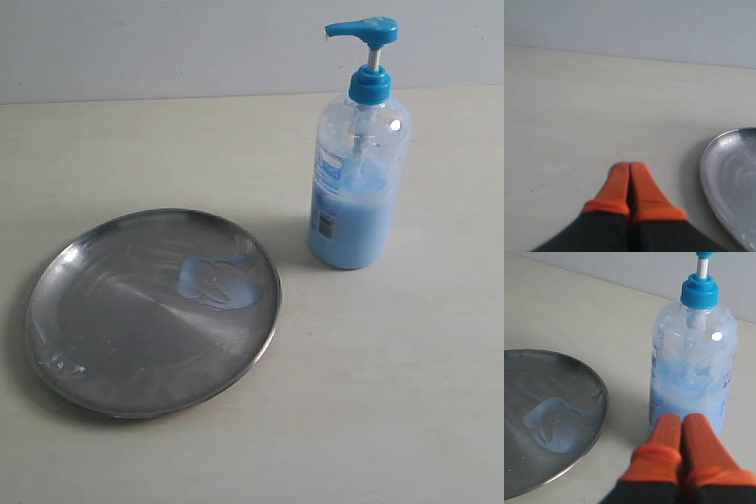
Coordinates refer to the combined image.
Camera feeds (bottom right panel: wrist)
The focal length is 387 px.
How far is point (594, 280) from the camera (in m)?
0.850
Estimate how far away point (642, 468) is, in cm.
8.5
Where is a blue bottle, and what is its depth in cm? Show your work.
Pixel: (693, 360)
Edge pixels: (653, 328), (737, 333)
Apparent span = √((737 − 653)² + (333 − 328)²) = 84 px
Physical span ≈ 8.3 cm
Distance from the camera = focal length × physical span / apparent span = 387 × 8.3 / 84 = 38.2 cm
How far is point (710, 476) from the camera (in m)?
0.082
